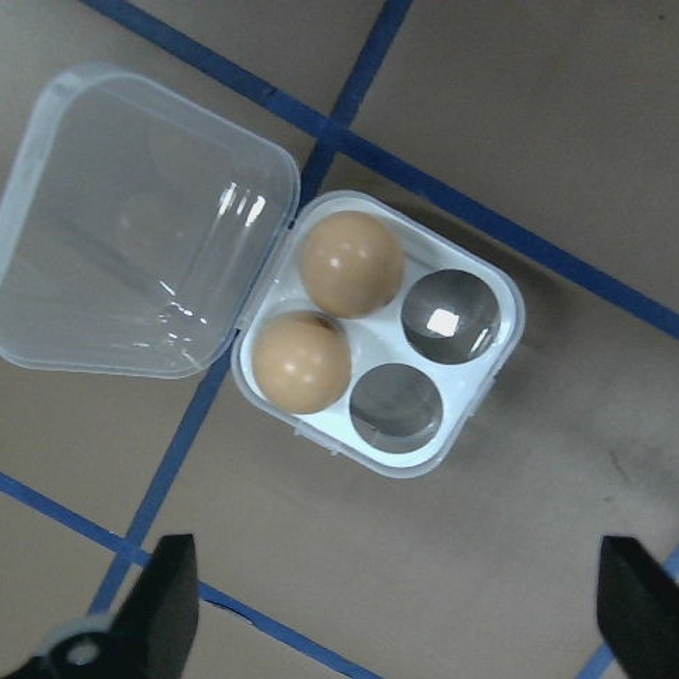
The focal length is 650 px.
1. how wide the brown egg at pixel 354,260 is in centimeters?
Roughly 3.9 centimetres
2. What's the camera's distance to the brown egg at pixel 354,260 in centimeters?
Roughly 23.6 centimetres
